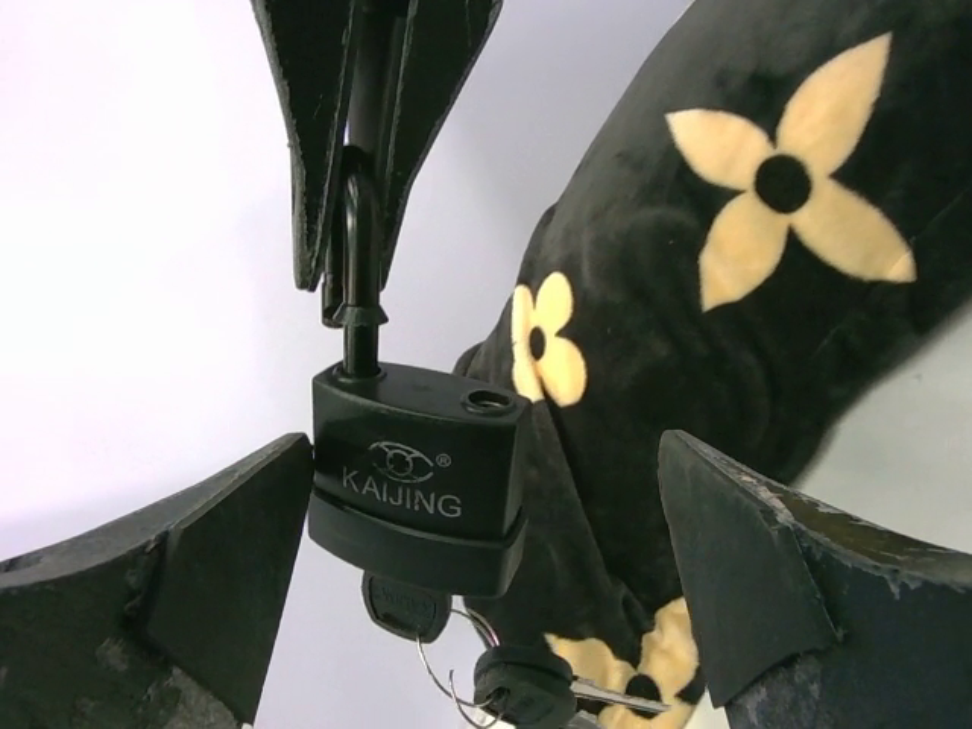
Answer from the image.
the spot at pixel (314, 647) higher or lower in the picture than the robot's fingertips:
lower
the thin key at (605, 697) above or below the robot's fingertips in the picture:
below
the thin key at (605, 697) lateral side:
right
